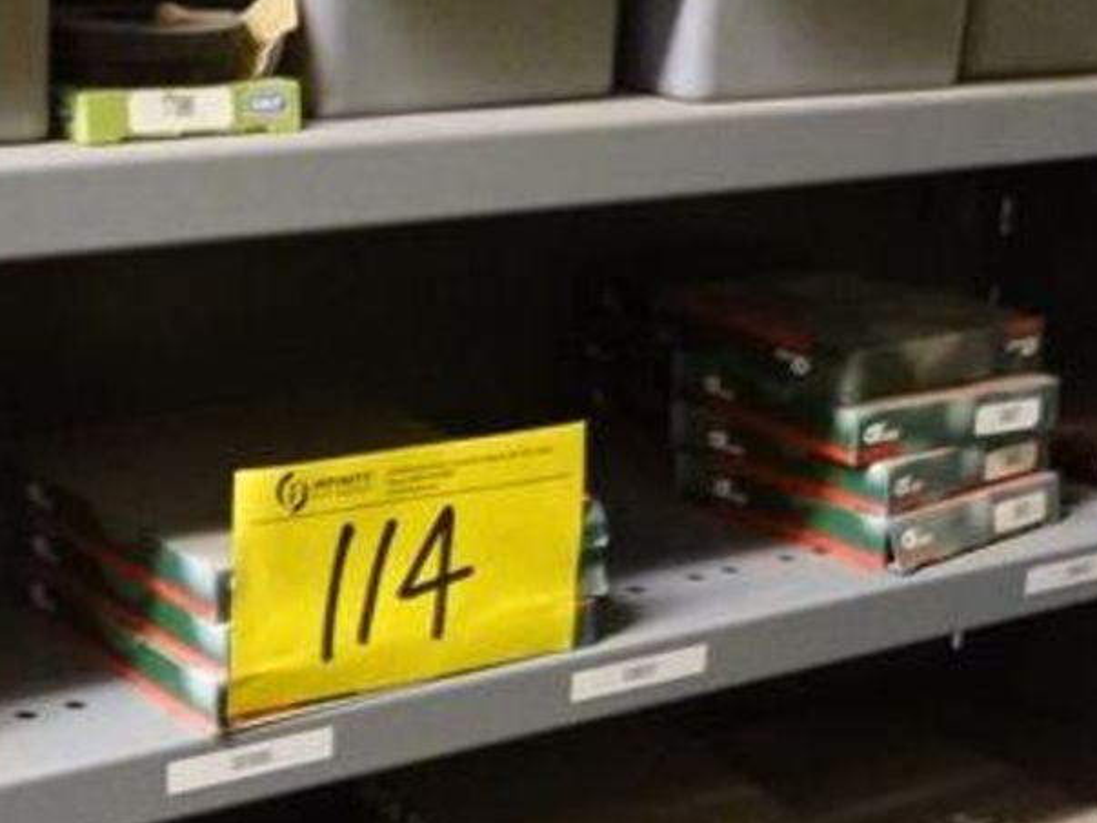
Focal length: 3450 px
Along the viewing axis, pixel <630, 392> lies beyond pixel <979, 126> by 32 centimetres.
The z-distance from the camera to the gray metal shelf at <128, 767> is 147 centimetres.
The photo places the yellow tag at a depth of 154 centimetres.
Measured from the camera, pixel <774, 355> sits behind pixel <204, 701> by 34 centimetres.
